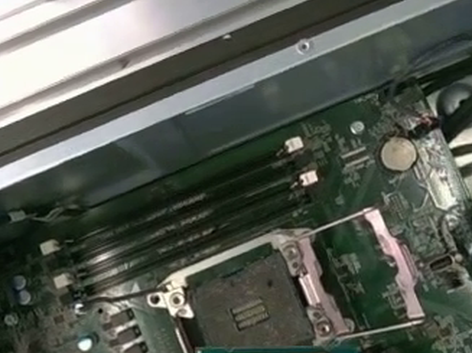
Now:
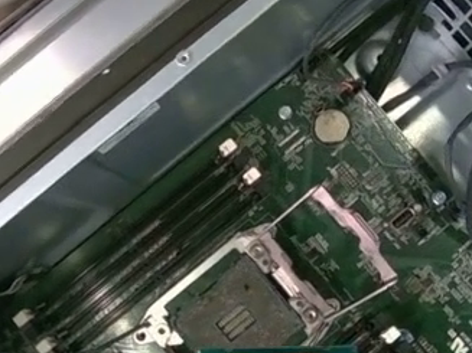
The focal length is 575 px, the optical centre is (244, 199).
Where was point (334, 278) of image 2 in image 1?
[356, 300]
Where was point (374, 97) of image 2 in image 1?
[446, 138]
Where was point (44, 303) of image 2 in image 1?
[72, 239]
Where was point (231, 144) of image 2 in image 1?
[298, 142]
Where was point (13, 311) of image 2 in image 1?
[41, 239]
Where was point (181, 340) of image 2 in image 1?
[191, 314]
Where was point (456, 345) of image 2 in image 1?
out of view
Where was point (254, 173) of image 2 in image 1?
[312, 177]
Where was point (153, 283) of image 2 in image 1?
[182, 252]
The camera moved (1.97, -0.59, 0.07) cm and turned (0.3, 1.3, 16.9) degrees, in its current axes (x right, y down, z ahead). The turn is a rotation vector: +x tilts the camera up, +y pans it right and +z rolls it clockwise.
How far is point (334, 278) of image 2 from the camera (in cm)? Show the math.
Same point in image 1: (356, 300)
Lens distortion: small
Corrected for the turn = (356, 300) rotated by (-0.3, -1.3, -16.9) degrees = (368, 268)
Parallax in x = 368 - 334 = 34 px
Pixels from centre = 368 - 244 = 124 px
Depth = (focal length · move right - pixels from centre · move ahead) / parallax = (575 · 1.97 - 124 · 0.07) / 34 = (1132.75 - 8.68) / 34 = 1124.07 / 34 = 33.1 cm
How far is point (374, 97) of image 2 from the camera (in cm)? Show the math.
Same point in image 1: (446, 138)
Lens distortion: small
Corrected for the turn = (446, 138) rotated by (-0.3, -1.3, -16.9) degrees = (406, 88)
Parallax in x = 406 - 374 = 32 px
Pixels from centre = 406 - 244 = 162 px
Depth = (focal length · move right - pixels from centre · move ahead) / parallax = (575 · 1.97 - 162 · 0.07) / 32 = (1132.75 - 11.34) / 32 = 1121.41 / 32 = 35.0 cm
